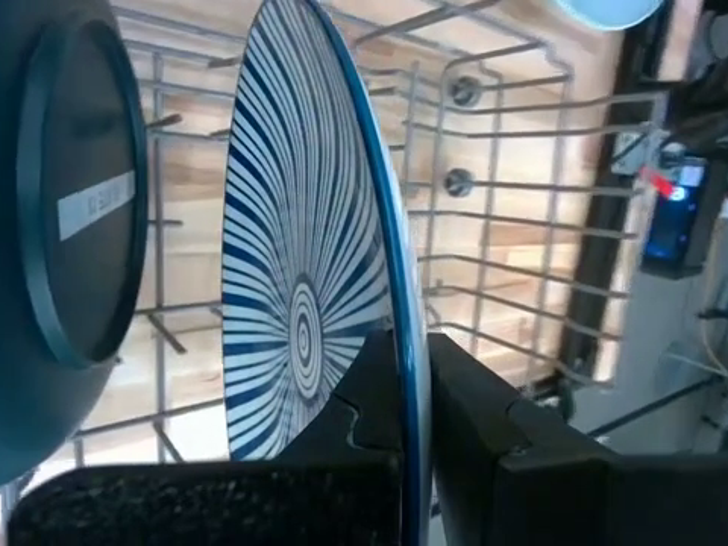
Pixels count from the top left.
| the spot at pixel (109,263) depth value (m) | 0.197 |
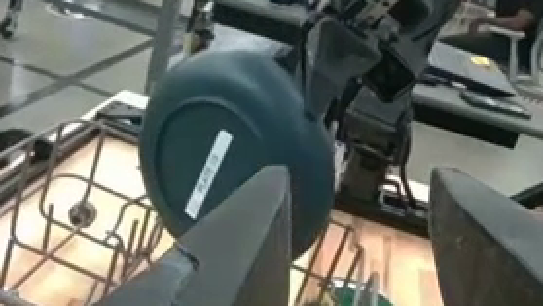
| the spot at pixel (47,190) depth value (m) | 0.635 |
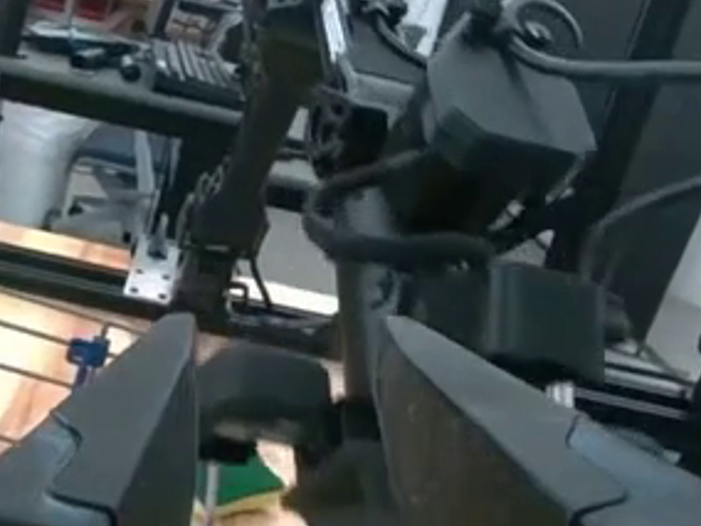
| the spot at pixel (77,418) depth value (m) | 0.073 |
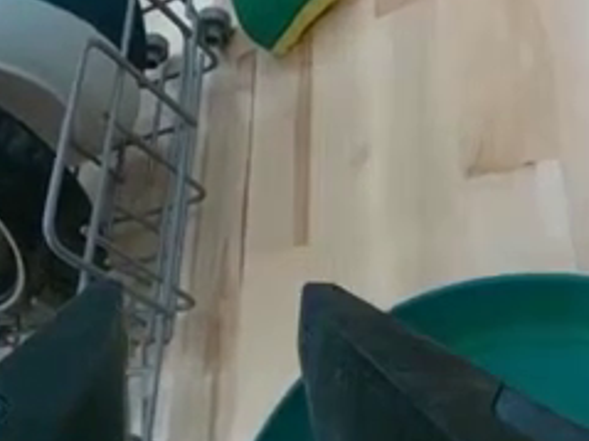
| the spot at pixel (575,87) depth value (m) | 0.390 |
